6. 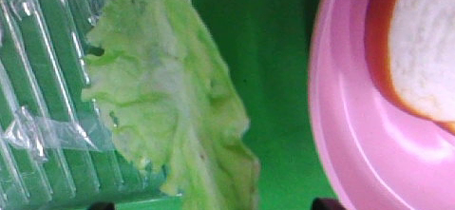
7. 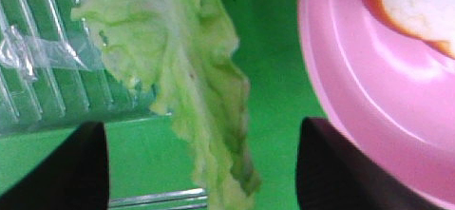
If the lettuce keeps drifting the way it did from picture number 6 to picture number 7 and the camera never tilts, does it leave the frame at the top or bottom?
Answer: top
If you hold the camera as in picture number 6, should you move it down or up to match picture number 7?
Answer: down
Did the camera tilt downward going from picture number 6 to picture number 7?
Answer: yes
